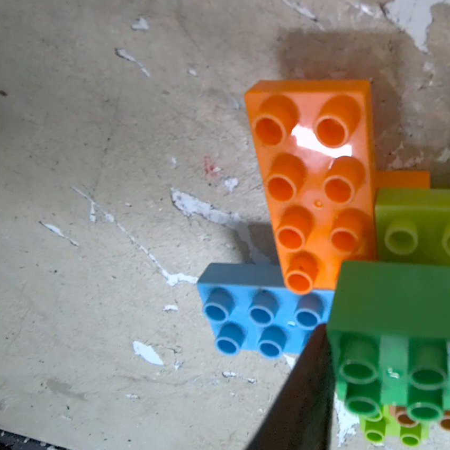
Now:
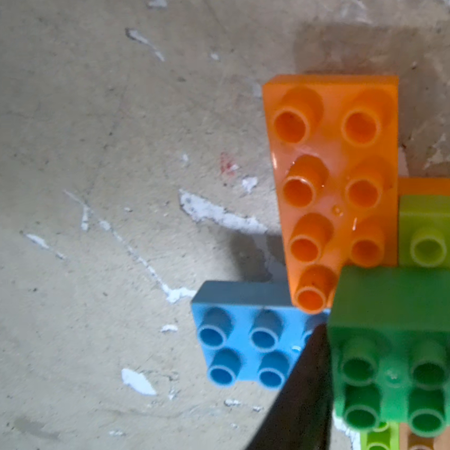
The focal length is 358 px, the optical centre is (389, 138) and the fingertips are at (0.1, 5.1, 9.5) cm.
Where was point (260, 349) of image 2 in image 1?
[259, 324]
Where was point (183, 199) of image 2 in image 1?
[174, 197]
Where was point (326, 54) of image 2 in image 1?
[291, 70]
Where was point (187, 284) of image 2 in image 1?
[183, 270]
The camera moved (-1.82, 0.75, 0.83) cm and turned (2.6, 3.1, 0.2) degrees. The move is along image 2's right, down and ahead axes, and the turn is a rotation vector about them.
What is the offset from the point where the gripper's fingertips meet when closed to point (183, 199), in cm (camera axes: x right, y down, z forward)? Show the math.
In image 1: (174, 197)
Lens distortion: small
With the camera's turn undone = (174, 197) rotated by (-2.6, -3.1, -0.2) degrees = (145, 217)
Disparity in x = 145 - 183 = -38 px
Pixels from centre = 145 - 389 = -244 px
Depth = (focal length * move right - pixels from centre * move ahead) / disparity = (358 * (-1.82) - (-244) * 0.83) / (-38) = (-651.56 - (-202.52)) / (-38) = -449.04 / (-38) = 11.8 cm
Right of the camera = (x - centre x) * depth / focal length = (183 - 389) * 11.8 / 358 = -6.8 cm
Down from the camera = (y - centre y) * depth / focal length = (199 - 138) * 11.8 / 358 = 2.0 cm
Offset = (right, down, depth) - fingertips = (-6.8, 2.0, 11.8) - (0.1, 5.1, 9.5) = (-6.9, -3.1, 2.3) cm
Would the fingertips close on that exact spot? no
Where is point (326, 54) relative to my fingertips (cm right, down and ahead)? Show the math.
In image 1: (291, 70)
Lens distortion: small
With the camera's turn undone = (291, 70) rotated by (-2.6, -3.1, -0.2) degrees = (270, 86)
Disparity in x = 270 - 326 = -56 px
Pixels from centre = 270 - 389 = -119 px
Depth = (focal length * move right - pixels from centre * move ahead) / disparity = (358 * (-1.82) - (-119) * 0.83) / (-56) = (-651.56 - (-98.77)) / (-56) = -552.79 / (-56) = 9.9 cm
Right of the camera = (x - centre x) * depth / focal length = (326 - 389) * 9.9 / 358 = -1.7 cm
Down from the camera = (y - centre y) * depth / focal length = (54 - 138) * 9.9 / 358 = -2.3 cm
Offset = (right, down, depth) - fingertips = (-1.7, -2.3, 9.9) - (0.1, 5.1, 9.5) = (-1.8, -7.4, 0.4) cm
Would the fingertips close on that exact spot? no
